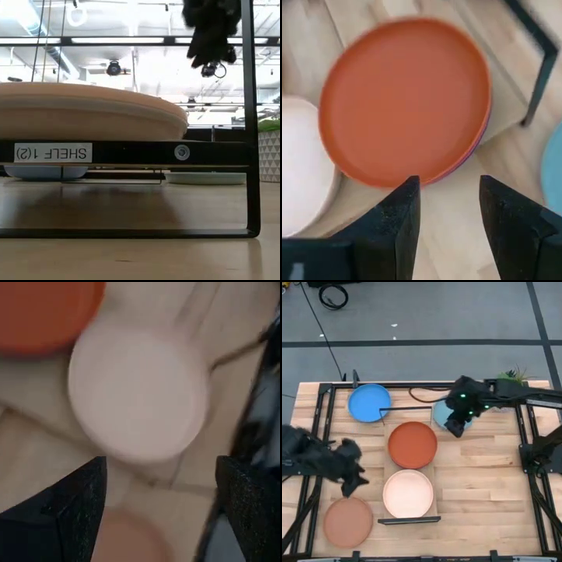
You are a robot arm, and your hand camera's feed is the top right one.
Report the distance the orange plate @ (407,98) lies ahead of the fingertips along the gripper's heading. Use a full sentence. Projected onto the approach axis, the distance from the fingertips to the orange plate @ (407,98) comes to 7.8 inches.
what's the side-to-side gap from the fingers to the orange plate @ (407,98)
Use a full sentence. Laterally, the orange plate @ (407,98) lies away from the gripper tips by 1.4 inches left.
